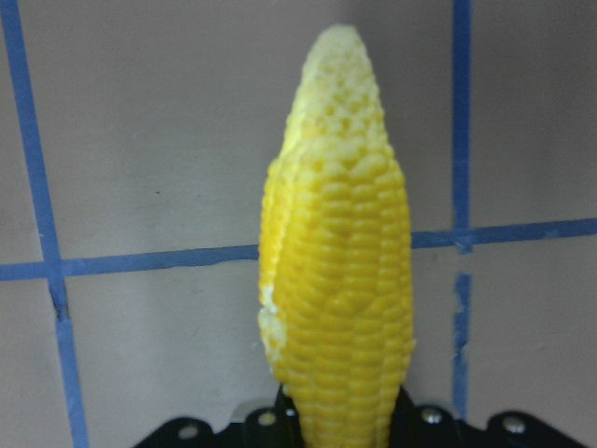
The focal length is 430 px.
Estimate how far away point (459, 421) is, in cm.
10.9
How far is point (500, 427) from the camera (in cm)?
10.4
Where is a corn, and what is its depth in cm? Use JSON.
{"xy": [337, 285], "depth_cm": 11.2}
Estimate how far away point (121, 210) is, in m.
0.246
